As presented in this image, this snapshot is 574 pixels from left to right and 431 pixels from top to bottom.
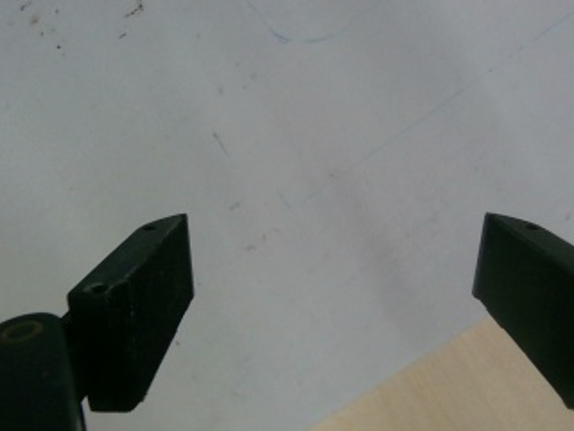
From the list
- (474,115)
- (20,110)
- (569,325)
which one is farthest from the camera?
(20,110)

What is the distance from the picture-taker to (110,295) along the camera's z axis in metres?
0.067

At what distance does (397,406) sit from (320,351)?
0.207ft

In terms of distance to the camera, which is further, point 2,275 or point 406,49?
point 2,275

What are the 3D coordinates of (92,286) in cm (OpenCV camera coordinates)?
(-3.4, 1.2, 6.8)

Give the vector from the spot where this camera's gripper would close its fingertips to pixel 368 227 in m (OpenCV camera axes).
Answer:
(0.037, 0.001, 0.122)

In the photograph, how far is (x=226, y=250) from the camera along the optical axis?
241 mm

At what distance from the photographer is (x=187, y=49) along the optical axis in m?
0.237

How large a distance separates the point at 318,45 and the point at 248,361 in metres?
0.197

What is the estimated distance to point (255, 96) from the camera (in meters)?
0.235

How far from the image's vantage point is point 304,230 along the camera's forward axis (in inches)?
9.31

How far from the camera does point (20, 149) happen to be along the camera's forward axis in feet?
0.812

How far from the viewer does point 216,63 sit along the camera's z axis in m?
0.236

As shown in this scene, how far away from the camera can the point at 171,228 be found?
92 millimetres

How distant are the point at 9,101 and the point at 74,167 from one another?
5.8 cm

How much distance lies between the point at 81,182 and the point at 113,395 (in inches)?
8.10

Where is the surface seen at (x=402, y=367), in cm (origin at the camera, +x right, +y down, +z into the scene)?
(7.1, 9.3, 23.6)

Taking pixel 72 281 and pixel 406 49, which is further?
pixel 72 281

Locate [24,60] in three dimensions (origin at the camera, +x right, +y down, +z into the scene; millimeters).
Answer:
(-163, -97, 245)

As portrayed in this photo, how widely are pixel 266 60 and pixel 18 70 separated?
155 mm

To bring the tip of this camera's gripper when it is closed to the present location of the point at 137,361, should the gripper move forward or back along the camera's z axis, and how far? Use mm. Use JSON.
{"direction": "back", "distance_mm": 39}

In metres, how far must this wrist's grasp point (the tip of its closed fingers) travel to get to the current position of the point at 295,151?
0.131

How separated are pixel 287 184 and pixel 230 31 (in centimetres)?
9.8

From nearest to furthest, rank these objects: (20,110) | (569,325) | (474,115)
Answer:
(569,325) → (474,115) → (20,110)

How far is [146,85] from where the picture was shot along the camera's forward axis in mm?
240

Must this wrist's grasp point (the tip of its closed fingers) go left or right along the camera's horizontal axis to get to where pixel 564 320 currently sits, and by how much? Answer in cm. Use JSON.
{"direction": "right", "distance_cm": 3.9}

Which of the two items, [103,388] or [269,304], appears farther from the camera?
[269,304]
